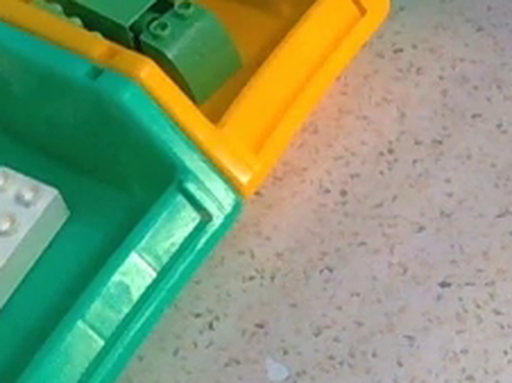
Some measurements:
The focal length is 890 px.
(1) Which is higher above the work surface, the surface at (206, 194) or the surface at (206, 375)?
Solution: the surface at (206, 194)
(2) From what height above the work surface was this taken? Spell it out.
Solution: three hundred thirteen millimetres
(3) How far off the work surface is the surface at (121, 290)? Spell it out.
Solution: forty millimetres
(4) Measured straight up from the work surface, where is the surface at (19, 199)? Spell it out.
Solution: twenty-five millimetres
